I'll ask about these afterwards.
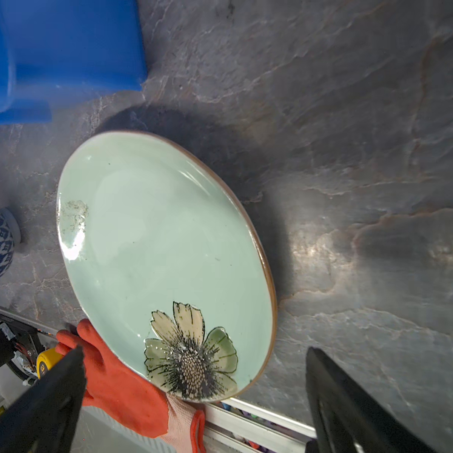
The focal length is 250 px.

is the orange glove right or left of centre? left
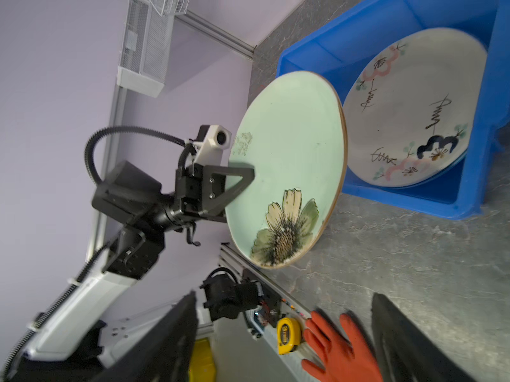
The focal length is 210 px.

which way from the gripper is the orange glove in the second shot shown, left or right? right
